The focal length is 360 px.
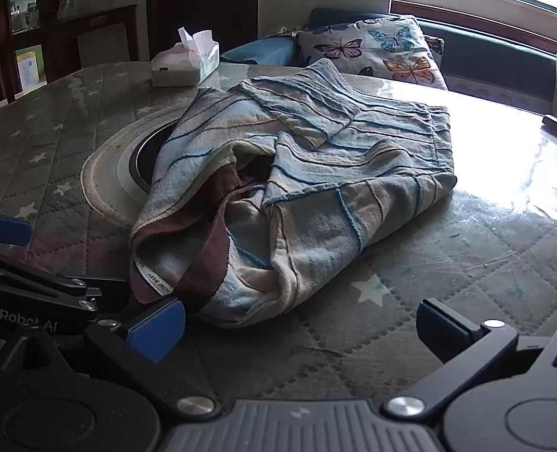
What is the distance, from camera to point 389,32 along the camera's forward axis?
146.1cm

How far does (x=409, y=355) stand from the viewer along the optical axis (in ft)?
0.559

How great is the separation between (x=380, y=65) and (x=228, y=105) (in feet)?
4.260

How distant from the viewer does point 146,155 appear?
359 mm

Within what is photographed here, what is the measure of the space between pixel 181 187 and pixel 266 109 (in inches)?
5.97

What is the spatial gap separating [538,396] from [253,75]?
2.075ft

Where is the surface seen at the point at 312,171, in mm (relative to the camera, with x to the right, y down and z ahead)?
(30, -48, 312)

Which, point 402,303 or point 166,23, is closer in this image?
point 402,303

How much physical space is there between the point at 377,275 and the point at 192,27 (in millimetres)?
2587

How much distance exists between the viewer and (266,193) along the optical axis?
0.261 m

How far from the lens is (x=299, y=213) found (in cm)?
23.6

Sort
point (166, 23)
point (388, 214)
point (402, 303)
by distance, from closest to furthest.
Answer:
point (402, 303), point (388, 214), point (166, 23)

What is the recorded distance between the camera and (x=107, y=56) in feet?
7.861

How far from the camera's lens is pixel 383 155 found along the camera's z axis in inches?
12.09

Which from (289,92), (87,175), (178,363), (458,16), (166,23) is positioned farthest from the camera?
(166,23)

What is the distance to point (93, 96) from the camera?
53.8 centimetres

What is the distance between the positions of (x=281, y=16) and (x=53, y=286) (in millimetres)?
2167

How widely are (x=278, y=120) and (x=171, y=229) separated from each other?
181 mm

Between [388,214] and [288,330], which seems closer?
[288,330]

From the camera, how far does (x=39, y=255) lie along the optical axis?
22.8cm

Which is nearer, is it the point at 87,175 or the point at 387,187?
the point at 387,187

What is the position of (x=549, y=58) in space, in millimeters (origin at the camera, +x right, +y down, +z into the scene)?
(1412, -875, 1330)

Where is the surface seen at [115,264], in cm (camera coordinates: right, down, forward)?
(-11.0, 2.6, 22.4)
